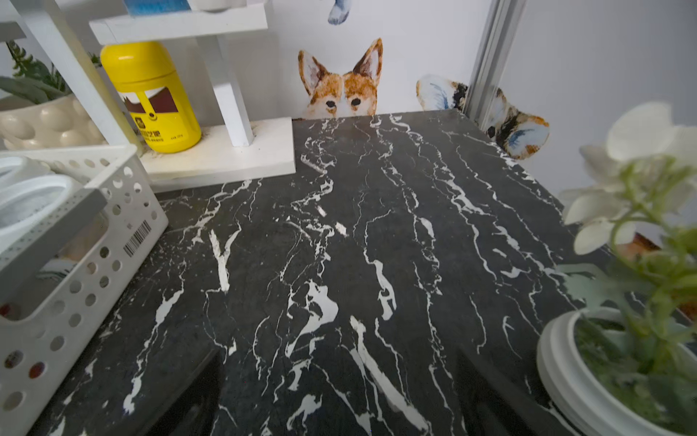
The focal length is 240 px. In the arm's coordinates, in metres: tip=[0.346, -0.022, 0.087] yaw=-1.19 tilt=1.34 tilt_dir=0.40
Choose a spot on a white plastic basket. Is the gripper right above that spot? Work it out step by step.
White plastic basket: pixel (61, 339)
Where the gripper would land: (345, 417)
Offset right in the picture ≈ -0.190 m
Offset up in the picture ≈ 0.035 m
Picture right, in the arm's axes = (cos(yaw), sin(yaw)) = (cos(-1.19), sin(-1.19)) = (0.372, -0.928)
Picture up, in the arm's axes = (-sin(yaw), cos(yaw)) = (0.928, 0.372)
Move = offset right × picture right + offset up × picture up = -0.190 × (0.372, -0.928) + 0.035 × (0.928, 0.372) = (-0.038, 0.189) m
Target = tip + move = (0.346, -0.022) + (-0.038, 0.189) = (0.308, 0.167) m
Distance to move = √((-0.038)² + 0.189²) = 0.193 m
Lined up (within 0.02 m)? 0.193 ≥ 0.02, so no
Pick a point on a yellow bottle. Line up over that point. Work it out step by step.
Yellow bottle: pixel (139, 67)
Where the gripper would land: (345, 417)
Offset right in the picture ≈ -0.231 m
Offset up in the picture ≈ 0.279 m
Picture right, in the arm's axes = (cos(yaw), sin(yaw)) = (cos(-1.19), sin(-1.19)) = (0.372, -0.928)
Picture up, in the arm's axes = (-sin(yaw), cos(yaw)) = (0.928, 0.372)
Move = offset right × picture right + offset up × picture up = -0.231 × (0.372, -0.928) + 0.279 × (0.928, 0.372) = (0.173, 0.318) m
Target = tip + move = (0.346, -0.022) + (0.173, 0.318) = (0.519, 0.296) m
Distance to move = √(0.173² + 0.318²) = 0.362 m
Lined up to begin with (within 0.02 m)? 0.362 ≥ 0.02, so no
